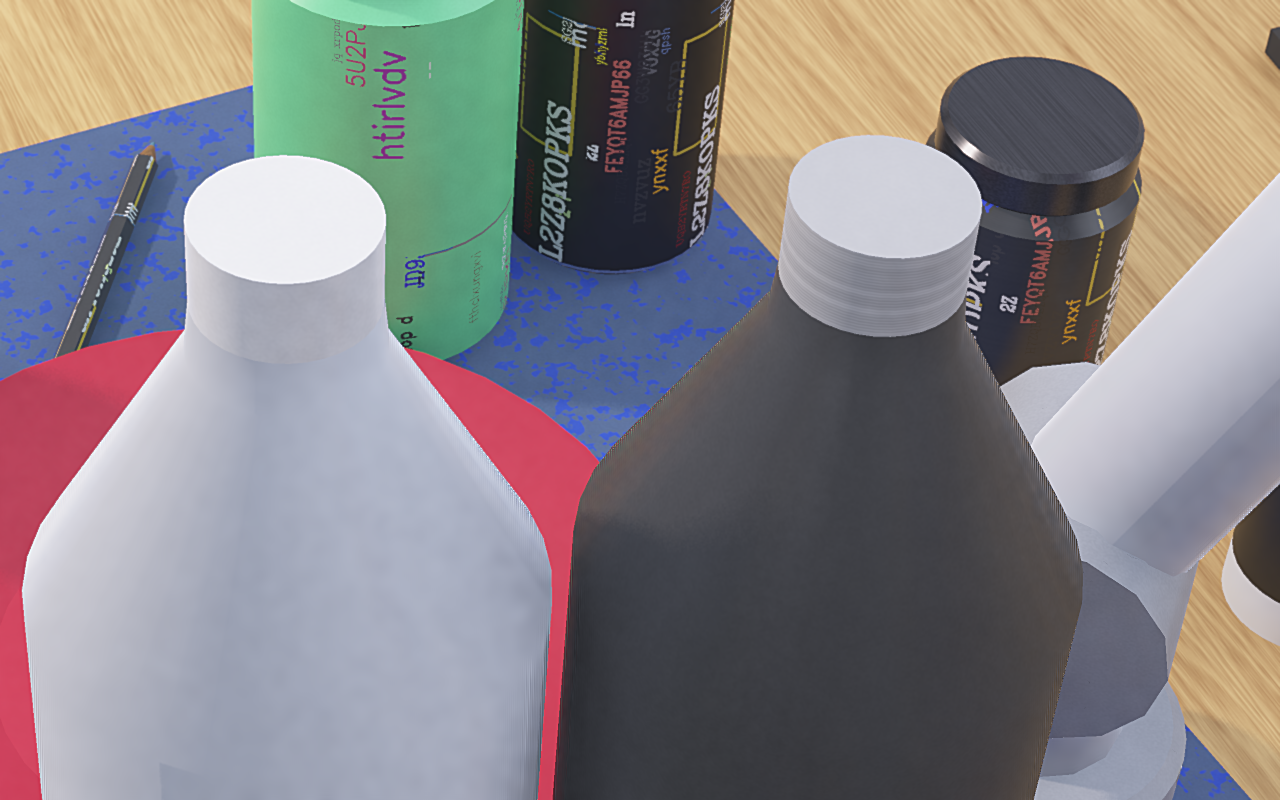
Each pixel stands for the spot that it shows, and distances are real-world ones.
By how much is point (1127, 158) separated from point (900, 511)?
0.378 meters

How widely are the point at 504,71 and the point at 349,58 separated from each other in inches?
1.89

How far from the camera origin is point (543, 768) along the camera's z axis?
2.520 ft

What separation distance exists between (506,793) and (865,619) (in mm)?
72

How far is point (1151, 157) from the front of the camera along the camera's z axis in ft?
3.261

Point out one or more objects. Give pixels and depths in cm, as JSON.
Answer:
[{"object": "jar", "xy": [1044, 206], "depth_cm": 83.5}]

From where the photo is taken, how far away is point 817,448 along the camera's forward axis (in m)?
0.479

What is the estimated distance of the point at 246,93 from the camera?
984 mm

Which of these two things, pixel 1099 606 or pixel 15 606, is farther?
pixel 15 606

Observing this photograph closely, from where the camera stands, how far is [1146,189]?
981 mm

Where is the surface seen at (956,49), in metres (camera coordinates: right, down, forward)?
(0.107, -0.119, 1.030)

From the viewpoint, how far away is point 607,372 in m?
0.898

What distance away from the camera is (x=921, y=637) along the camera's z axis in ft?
1.603

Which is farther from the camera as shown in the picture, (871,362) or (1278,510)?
(1278,510)

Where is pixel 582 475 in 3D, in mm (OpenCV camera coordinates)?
(-16, 21, 838)

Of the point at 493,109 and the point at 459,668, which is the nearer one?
the point at 459,668

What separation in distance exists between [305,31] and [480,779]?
0.353 m

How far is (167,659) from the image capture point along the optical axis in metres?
0.475
